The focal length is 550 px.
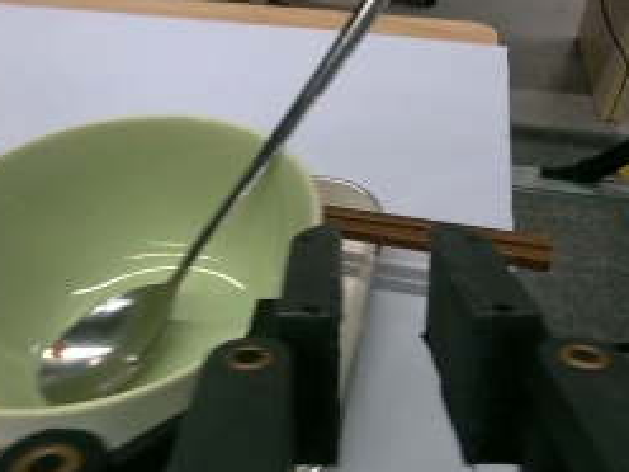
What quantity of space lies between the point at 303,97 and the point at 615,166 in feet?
3.948

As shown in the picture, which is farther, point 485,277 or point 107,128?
point 107,128

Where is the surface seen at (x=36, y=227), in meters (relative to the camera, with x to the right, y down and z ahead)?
(-0.097, -0.003, 0.196)

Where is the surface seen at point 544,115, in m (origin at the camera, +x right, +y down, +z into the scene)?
(0.626, -0.328, 1.469)

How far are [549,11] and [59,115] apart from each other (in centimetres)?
208.5

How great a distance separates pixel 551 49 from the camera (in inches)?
69.19

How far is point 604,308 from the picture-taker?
0.981 meters

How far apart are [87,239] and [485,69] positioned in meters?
0.278

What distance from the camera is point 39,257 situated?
7.82 inches

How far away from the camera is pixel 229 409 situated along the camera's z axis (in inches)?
2.39

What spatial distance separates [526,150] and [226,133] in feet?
4.224

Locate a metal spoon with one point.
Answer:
[221, 216]

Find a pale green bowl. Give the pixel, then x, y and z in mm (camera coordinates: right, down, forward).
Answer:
(34, 229), at (-98, -2, 196)

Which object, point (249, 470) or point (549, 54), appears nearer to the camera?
point (249, 470)

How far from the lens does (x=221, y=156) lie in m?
0.201

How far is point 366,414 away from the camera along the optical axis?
0.608 feet

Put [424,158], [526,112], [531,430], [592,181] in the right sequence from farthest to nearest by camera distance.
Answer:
[526,112], [592,181], [424,158], [531,430]

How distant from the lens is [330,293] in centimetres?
8.1

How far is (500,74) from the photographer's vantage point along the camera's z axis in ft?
1.182
